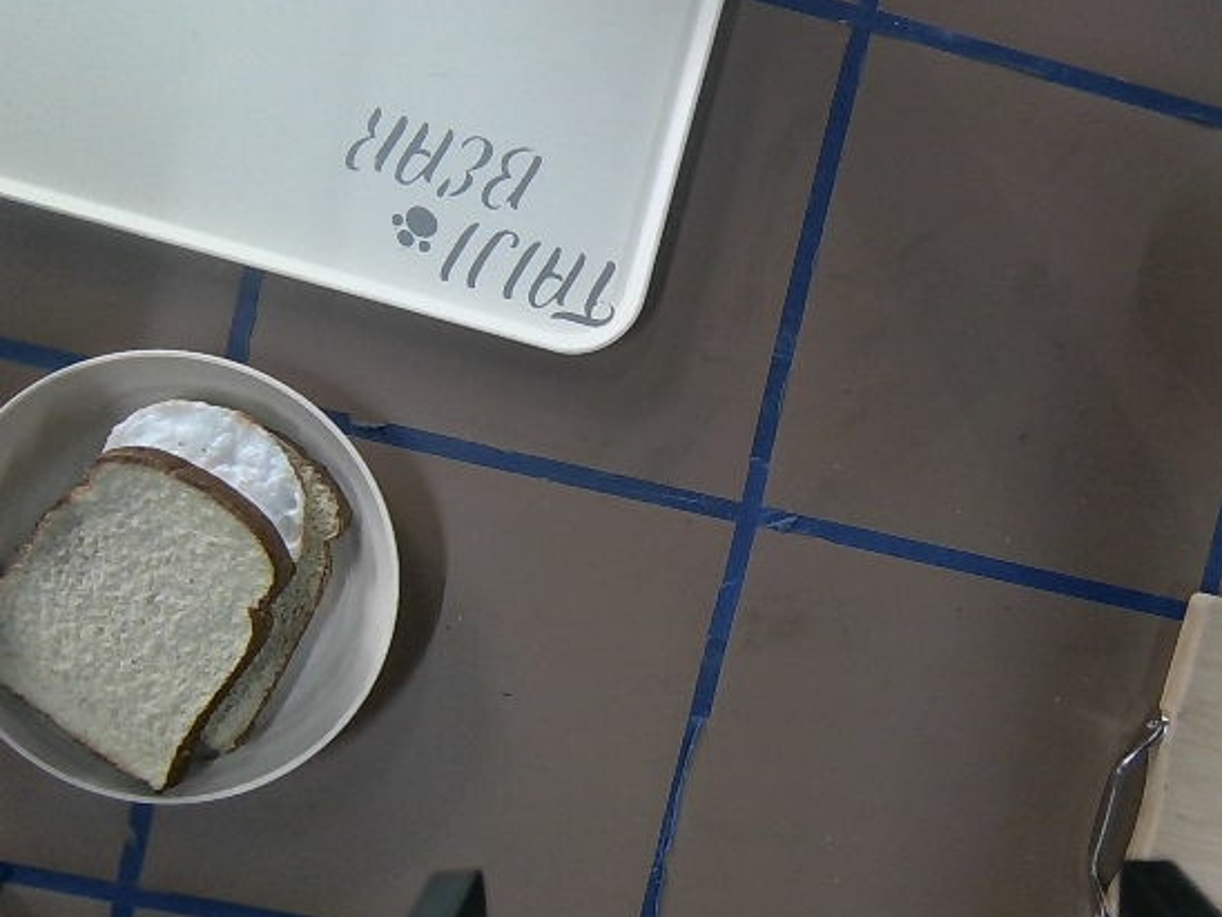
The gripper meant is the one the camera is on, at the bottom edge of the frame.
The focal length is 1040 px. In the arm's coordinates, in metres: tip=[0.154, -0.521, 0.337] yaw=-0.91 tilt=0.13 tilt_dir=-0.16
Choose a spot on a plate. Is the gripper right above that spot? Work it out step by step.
Plate: at (56, 422)
Where the gripper would land: (677, 621)
Offset right in the picture ≈ -0.274 m
Offset up in the picture ≈ 0.100 m
Picture right, in the arm's axes = (cos(yaw), sin(yaw)) = (cos(-0.91), sin(-0.91)) = (0.614, -0.790)
Picture up, in the arm's axes = (-sin(yaw), cos(yaw)) = (0.790, 0.614)
Move = offset right · picture right + offset up · picture up = -0.274 · (0.614, -0.790) + 0.100 · (0.790, 0.614) = (-0.089, 0.278) m
Goal = tip + move = (0.154, -0.521) + (-0.089, 0.278) = (0.065, -0.243) m
Length of the move = √((-0.089)² + 0.278²) = 0.292 m
Lined up (within 0.02 m)? 0.292 ≥ 0.02, so no
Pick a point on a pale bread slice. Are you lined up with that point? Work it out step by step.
Pale bread slice: at (324, 503)
Where the gripper would land: (677, 621)
Offset right in the picture ≈ -0.157 m
Offset up in the picture ≈ 0.062 m
Picture right, in the arm's axes = (cos(yaw), sin(yaw)) = (cos(-0.91), sin(-0.91)) = (0.614, -0.790)
Picture up, in the arm's axes = (-sin(yaw), cos(yaw)) = (0.790, 0.614)
Move = offset right · picture right + offset up · picture up = -0.157 · (0.614, -0.790) + 0.062 · (0.790, 0.614) = (-0.047, 0.162) m
Goal = tip + move = (0.154, -0.521) + (-0.047, 0.162) = (0.107, -0.359) m
Length of the move = √((-0.047)² + 0.162²) = 0.169 m
Lined up (within 0.02 m)? 0.169 ≥ 0.02, so no
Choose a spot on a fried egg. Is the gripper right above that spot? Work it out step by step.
Fried egg: at (215, 436)
Where the gripper would land: (677, 621)
Offset right in the picture ≈ -0.200 m
Offset up in the picture ≈ 0.092 m
Picture right, in the arm's axes = (cos(yaw), sin(yaw)) = (cos(-0.91), sin(-0.91)) = (0.614, -0.790)
Picture up, in the arm's axes = (-sin(yaw), cos(yaw)) = (0.790, 0.614)
Move = offset right · picture right + offset up · picture up = -0.200 · (0.614, -0.790) + 0.092 · (0.790, 0.614) = (-0.050, 0.214) m
Goal = tip + move = (0.154, -0.521) + (-0.050, 0.214) = (0.104, -0.307) m
Length of the move = √((-0.050)² + 0.214²) = 0.220 m
Lined up (within 0.02 m)? 0.220 ≥ 0.02, so no
